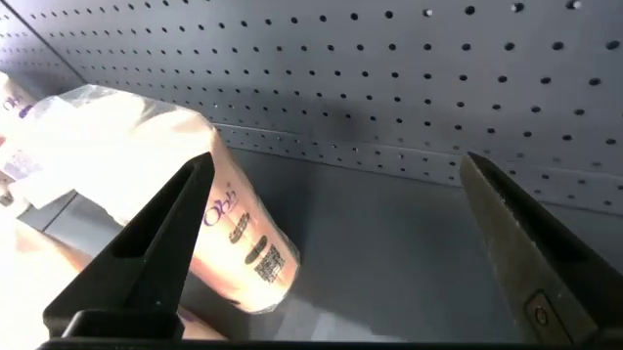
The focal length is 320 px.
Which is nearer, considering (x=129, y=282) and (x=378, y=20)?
(x=129, y=282)

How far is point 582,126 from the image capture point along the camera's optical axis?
0.721 ft

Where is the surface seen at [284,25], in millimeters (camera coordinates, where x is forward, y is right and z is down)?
(248, -21, -116)

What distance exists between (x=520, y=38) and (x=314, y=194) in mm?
239

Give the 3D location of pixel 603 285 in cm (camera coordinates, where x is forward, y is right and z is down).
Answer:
(6.9, 6.3, 2.4)

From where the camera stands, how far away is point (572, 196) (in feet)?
0.912

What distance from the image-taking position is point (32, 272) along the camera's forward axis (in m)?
0.168

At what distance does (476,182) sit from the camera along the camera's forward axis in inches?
4.29

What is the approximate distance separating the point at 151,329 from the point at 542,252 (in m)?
0.089

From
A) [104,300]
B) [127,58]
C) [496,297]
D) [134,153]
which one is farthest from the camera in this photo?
[127,58]

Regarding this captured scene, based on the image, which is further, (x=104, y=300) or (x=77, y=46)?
(x=77, y=46)

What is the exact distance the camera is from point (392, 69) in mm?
242

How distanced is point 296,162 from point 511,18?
264 mm

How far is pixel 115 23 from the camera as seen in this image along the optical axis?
1.096ft

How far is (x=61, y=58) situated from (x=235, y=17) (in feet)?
1.188

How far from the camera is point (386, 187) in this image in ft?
1.134

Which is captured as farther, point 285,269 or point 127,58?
point 127,58

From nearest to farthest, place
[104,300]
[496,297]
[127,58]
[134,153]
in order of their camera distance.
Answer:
[104,300] → [134,153] → [496,297] → [127,58]

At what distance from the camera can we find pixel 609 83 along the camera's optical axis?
18.9 cm

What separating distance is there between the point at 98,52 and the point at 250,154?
0.749 feet

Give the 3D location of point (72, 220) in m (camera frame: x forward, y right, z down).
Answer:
(0.460, -0.346, 0.066)

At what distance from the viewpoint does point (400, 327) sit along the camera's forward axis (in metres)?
0.286

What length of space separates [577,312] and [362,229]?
0.878ft
